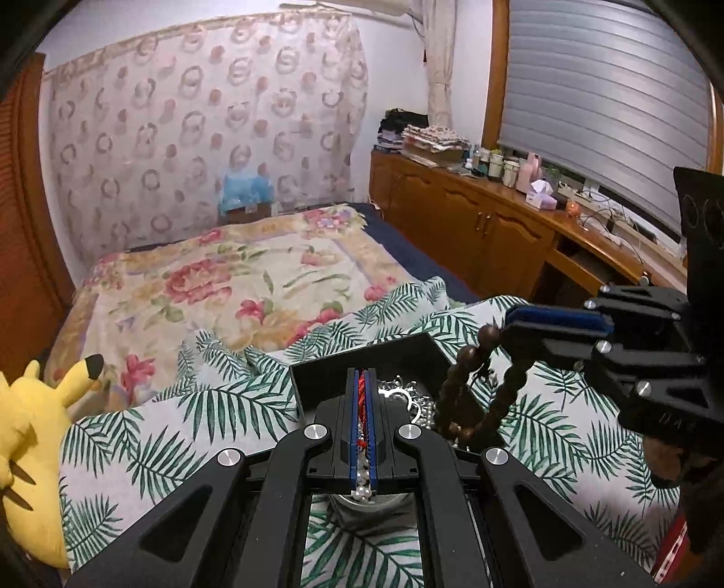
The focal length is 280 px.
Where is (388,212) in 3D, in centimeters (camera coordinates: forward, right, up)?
(200.8, 20.3, 71.7)

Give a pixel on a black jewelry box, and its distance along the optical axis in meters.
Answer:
(316, 369), 0.218 meters

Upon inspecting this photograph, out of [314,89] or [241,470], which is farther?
[314,89]

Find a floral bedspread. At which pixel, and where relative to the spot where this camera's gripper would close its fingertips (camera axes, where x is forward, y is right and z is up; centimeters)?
[235,281], offset (74.1, -42.5, 12.6)

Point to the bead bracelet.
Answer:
[457, 375]

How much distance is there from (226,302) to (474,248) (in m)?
1.216

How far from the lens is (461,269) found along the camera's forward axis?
151.2cm

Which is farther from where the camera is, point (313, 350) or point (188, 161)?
point (188, 161)

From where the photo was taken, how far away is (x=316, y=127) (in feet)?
5.285

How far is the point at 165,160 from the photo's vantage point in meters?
1.250

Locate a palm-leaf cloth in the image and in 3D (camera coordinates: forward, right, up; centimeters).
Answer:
(203, 407), at (22.7, -15.3, -9.6)

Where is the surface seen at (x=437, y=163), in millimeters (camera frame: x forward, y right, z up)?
(1469, 452, 864)

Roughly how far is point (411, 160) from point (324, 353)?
4.950 ft

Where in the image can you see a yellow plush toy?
[32,429]

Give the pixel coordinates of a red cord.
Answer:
[360,388]

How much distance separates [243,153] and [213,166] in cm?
21.5

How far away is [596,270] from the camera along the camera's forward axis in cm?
85.5

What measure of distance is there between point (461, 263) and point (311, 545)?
60.74 inches

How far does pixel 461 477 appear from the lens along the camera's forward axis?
0.065 m

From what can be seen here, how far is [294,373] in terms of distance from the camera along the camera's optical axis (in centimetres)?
21.1

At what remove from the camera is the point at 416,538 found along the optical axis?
15.6 centimetres

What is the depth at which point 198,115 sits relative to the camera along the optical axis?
1199mm

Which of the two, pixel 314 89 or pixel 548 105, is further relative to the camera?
pixel 314 89
